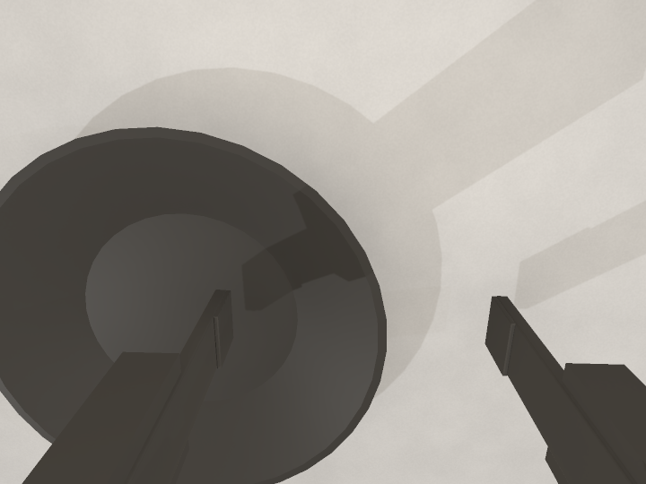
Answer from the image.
Which is farther away in this picture, point (605, 42) or the plate at (149, 274)? the plate at (149, 274)
Which is farther away in this picture, point (543, 200) or point (480, 376)? point (480, 376)
Which is farther away in this picture, point (94, 64) or point (431, 340)? point (431, 340)
